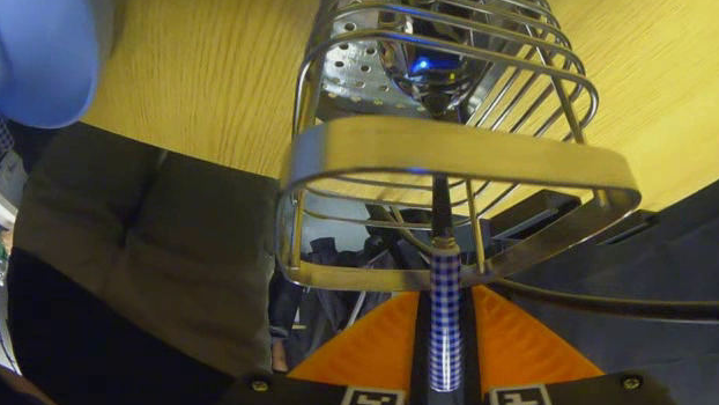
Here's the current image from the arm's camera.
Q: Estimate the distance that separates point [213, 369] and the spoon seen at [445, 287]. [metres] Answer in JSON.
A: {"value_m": 0.346}
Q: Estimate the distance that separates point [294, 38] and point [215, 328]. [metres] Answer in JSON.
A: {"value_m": 0.358}
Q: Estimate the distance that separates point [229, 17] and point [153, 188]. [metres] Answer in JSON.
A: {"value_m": 0.352}
